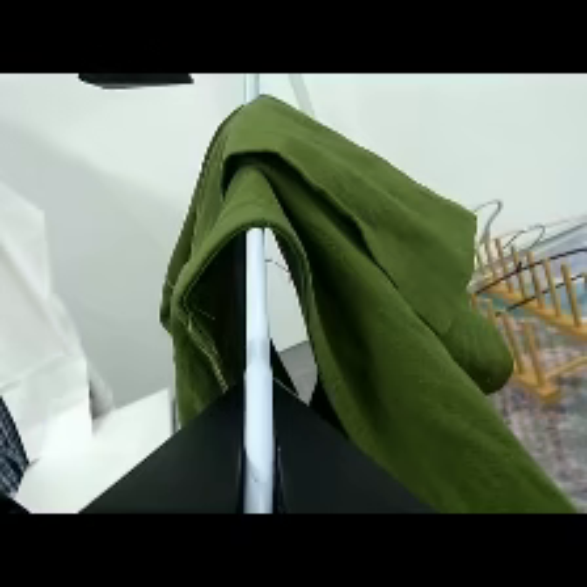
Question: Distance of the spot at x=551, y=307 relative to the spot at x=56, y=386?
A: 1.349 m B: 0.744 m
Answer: B

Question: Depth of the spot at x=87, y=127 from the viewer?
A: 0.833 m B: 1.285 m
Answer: A

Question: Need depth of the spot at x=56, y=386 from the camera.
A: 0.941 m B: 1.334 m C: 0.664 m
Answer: A

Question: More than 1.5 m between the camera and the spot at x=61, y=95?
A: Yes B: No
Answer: B

